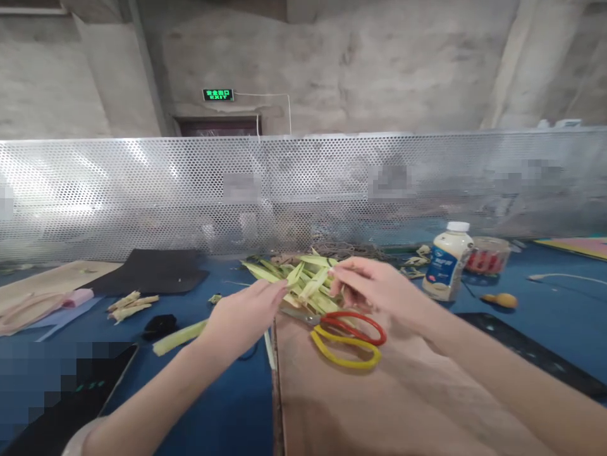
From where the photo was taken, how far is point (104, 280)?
472 millimetres

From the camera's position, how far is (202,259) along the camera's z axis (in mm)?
613

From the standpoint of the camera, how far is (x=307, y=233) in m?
0.73

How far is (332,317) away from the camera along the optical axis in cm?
37.7

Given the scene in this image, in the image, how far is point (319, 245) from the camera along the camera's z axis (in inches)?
26.09

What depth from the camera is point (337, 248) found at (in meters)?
0.64

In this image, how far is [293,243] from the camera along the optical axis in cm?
72.3

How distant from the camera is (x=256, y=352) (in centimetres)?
29.9

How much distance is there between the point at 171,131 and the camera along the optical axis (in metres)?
2.01
